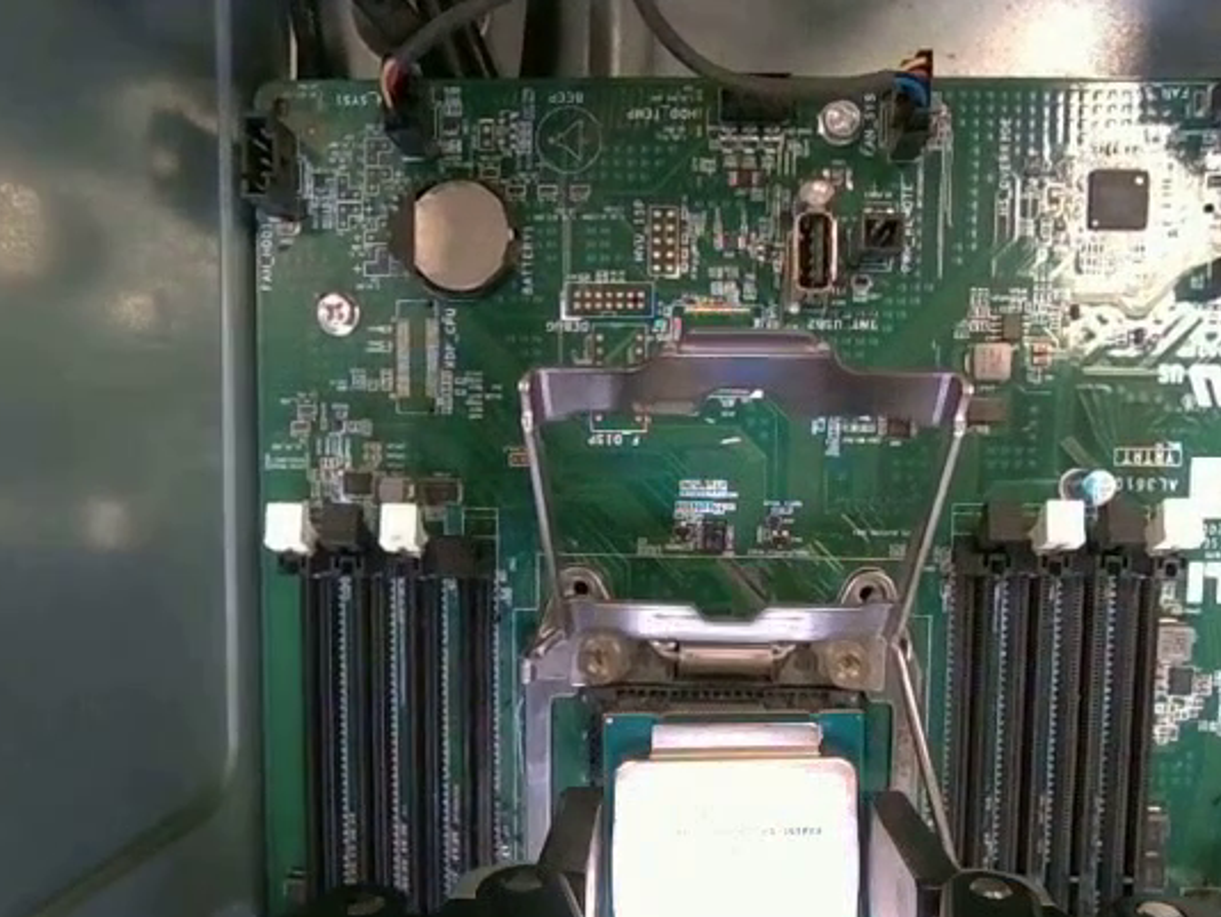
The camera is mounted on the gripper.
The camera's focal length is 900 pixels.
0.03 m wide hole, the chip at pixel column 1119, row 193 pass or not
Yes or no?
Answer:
yes
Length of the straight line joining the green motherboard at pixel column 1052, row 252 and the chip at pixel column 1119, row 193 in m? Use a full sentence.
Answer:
The real-world distance between the green motherboard at pixel column 1052, row 252 and the chip at pixel column 1119, row 193 is approximately 0.016 m.
